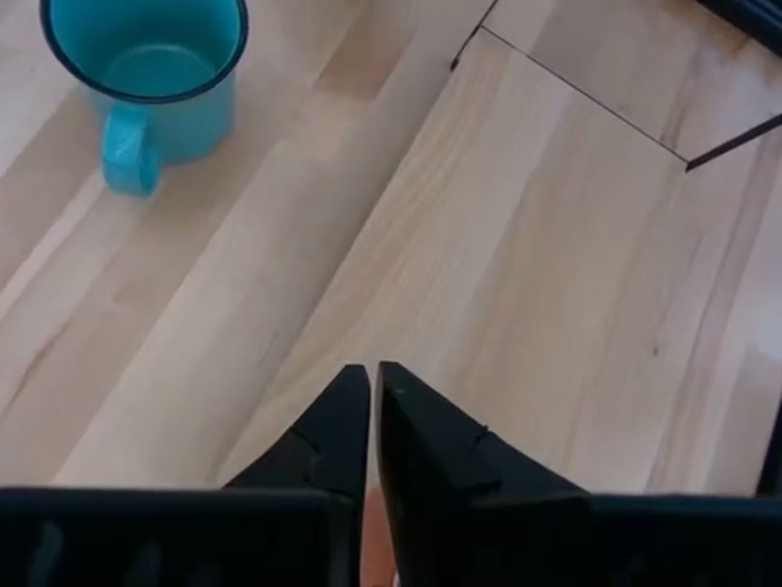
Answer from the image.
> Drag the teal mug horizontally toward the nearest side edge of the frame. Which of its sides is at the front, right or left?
left
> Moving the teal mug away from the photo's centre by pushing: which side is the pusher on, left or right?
right
